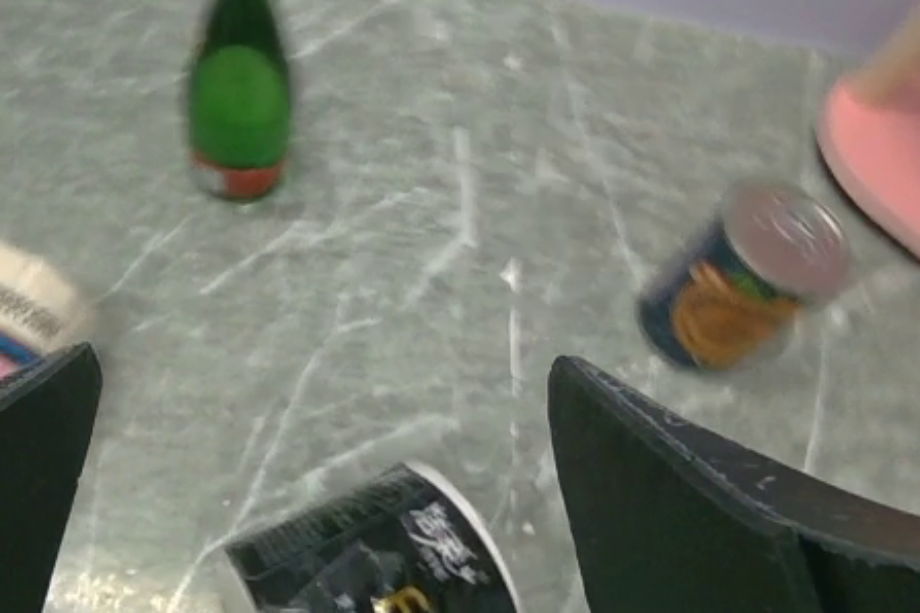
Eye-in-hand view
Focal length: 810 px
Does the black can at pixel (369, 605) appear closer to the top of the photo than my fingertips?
No.

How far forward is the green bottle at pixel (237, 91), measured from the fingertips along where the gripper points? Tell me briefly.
276 millimetres forward.

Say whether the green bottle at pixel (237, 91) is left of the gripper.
yes

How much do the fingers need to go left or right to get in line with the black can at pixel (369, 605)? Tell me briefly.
13 millimetres right, roughly.

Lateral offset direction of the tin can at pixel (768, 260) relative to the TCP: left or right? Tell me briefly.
Right, as far as I can tell.

